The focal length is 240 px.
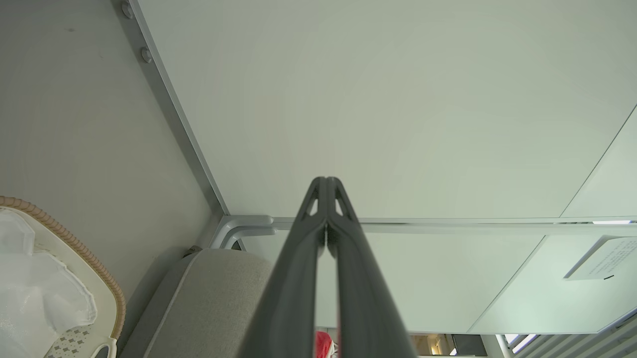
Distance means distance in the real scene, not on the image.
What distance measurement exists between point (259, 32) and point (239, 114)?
0.214 m

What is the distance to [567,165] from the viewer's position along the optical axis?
67.6cm

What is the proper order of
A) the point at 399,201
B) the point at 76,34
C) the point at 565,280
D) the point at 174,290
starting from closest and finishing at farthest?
the point at 76,34, the point at 174,290, the point at 399,201, the point at 565,280

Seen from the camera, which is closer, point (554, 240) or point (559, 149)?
point (559, 149)

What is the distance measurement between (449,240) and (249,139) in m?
0.794

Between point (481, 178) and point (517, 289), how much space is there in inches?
27.41

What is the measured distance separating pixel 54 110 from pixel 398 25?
2.371ft

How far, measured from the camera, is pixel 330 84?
608mm

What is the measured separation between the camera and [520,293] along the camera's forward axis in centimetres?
105.5

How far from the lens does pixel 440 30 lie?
0.513m

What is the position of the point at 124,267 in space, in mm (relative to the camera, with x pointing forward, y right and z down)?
(572, -483, 200)

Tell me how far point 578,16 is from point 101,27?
1.070 meters

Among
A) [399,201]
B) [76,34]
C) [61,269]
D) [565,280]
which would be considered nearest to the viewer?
[61,269]

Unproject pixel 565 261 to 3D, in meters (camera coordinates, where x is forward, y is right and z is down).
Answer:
(0.904, 0.986, 0.301)

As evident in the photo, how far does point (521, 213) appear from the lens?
80.8 cm

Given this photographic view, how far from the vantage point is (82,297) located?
14.81 inches

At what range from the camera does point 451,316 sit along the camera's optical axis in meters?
1.236

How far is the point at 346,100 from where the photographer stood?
0.629 metres

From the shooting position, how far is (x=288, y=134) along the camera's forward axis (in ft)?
2.282

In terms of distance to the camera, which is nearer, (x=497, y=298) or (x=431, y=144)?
(x=431, y=144)

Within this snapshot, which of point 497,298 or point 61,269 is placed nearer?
point 61,269

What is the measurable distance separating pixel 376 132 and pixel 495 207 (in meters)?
0.513

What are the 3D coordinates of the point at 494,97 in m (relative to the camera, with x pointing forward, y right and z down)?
(0.588, 0.441, -0.225)
